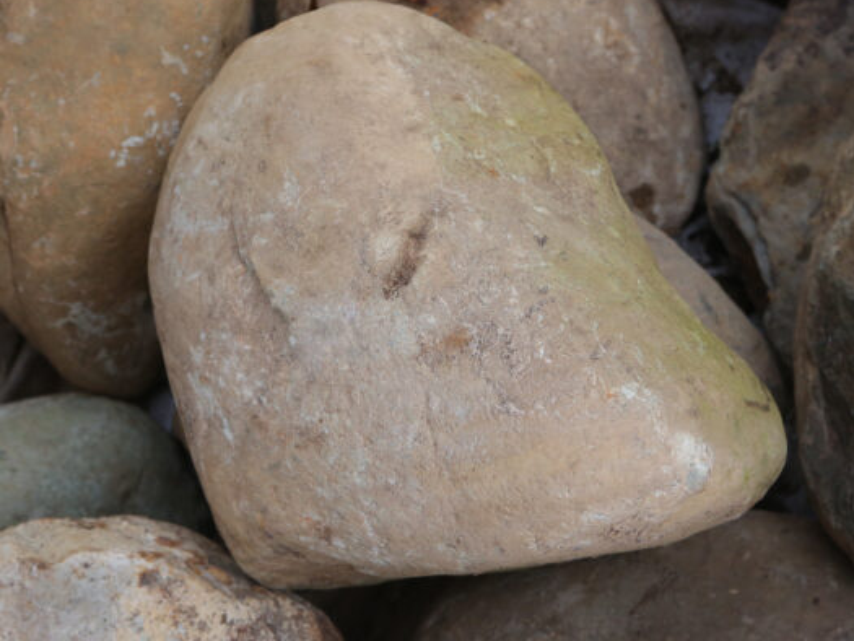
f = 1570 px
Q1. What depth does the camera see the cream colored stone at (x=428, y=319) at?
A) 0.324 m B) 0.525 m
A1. B) 0.525 m

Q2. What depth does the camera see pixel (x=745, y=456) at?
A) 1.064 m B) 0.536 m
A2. B) 0.536 m

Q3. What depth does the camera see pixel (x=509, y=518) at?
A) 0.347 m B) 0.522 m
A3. B) 0.522 m

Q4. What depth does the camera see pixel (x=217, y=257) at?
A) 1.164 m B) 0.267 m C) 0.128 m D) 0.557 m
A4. D) 0.557 m

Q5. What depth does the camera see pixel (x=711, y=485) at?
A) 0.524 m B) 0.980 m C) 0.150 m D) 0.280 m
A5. A) 0.524 m

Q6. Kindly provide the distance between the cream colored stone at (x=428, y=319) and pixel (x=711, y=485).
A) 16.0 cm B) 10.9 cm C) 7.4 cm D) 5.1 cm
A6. B) 10.9 cm

